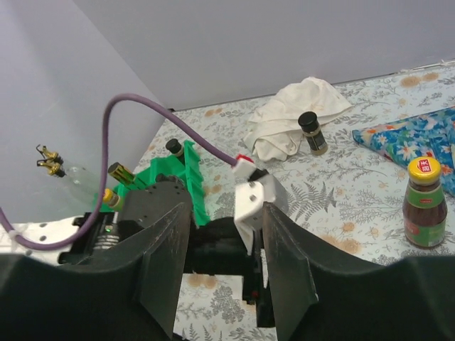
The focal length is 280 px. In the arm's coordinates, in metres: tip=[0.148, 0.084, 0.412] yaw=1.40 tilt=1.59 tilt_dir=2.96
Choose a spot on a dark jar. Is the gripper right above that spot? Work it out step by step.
Dark jar: pixel (424, 205)
Spot straight below the gripper: below the picture
Offset right in the picture: about 0.140 m
Offset up in the picture: about 0.123 m
Picture right, in the arm's axes = (cos(yaw), sin(yaw)) = (cos(1.40), sin(1.40)) = (0.170, 0.985)
Picture up, in the arm's axes = (-sin(yaw), cos(yaw)) = (-0.985, 0.170)
Move = offset right * picture right + offset up * picture up = 0.140 * (0.170, 0.985) + 0.123 * (-0.985, 0.170) = (-0.097, 0.159) m
Goal = tip + move = (0.148, 0.084) + (-0.097, 0.159) = (0.051, 0.243) m
Distance to move = sqrt((-0.097)^2 + 0.159^2) = 0.186 m
Lined up (within 0.02 m)? 0.186 >= 0.02, so no
